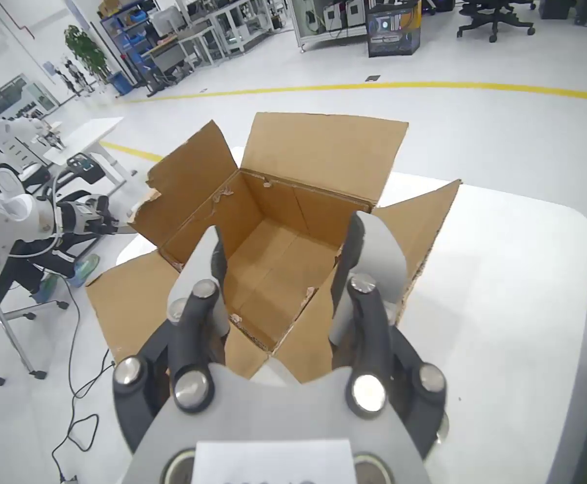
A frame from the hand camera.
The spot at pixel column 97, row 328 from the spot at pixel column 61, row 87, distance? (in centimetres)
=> approx. 705.9 centimetres
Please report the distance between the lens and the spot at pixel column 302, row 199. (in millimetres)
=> approx. 424 millimetres
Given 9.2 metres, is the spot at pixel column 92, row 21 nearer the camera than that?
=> yes
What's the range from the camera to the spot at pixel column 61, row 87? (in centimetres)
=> approx. 487.8 centimetres
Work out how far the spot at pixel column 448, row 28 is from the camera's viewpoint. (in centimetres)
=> approx. 228.5 centimetres
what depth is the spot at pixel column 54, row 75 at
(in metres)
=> approx. 4.698 metres
